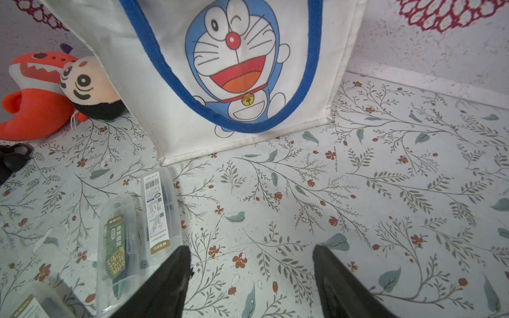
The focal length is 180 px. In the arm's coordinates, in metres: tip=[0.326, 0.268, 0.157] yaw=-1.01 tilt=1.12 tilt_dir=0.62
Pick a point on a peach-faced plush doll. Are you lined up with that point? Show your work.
Peach-faced plush doll: at (85, 84)
Spot straight below the gripper: (265, 282)
Gap right in the image ≈ -0.307 m
Gap up in the image ≈ 0.266 m
Image right, in the arm's axes = (cos(yaw), sin(yaw)) = (cos(-1.01), sin(-1.01)) = (0.532, -0.847)
Image up, in the arm's axes = (-sin(yaw), cos(yaw)) = (0.847, 0.532)
Move = gap right × image right + gap up × image up = -0.307 × (0.532, -0.847) + 0.266 × (0.847, 0.532) = (0.062, 0.402) m
Goal = tip + move = (0.326, 0.268) + (0.062, 0.402) = (0.388, 0.670) m
Length of the move = √(0.062² + 0.402²) = 0.407 m
Lined up (within 0.02 m)? 0.407 ≥ 0.02, so no
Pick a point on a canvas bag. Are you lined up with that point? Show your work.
Canvas bag: at (225, 73)
Spot straight below the gripper: (265, 282)
Gap right in the image ≈ -0.039 m
Gap up in the image ≈ 0.201 m
Image right, in the arm's axes = (cos(yaw), sin(yaw)) = (cos(-1.01), sin(-1.01)) = (0.532, -0.847)
Image up, in the arm's axes = (-sin(yaw), cos(yaw)) = (0.847, 0.532)
Move = gap right × image right + gap up × image up = -0.039 × (0.532, -0.847) + 0.201 × (0.847, 0.532) = (0.149, 0.140) m
Goal = tip + move = (0.326, 0.268) + (0.149, 0.140) = (0.475, 0.408) m
Length of the move = √(0.149² + 0.140²) = 0.204 m
Lined up (within 0.02 m)? 0.204 ≥ 0.02, so no
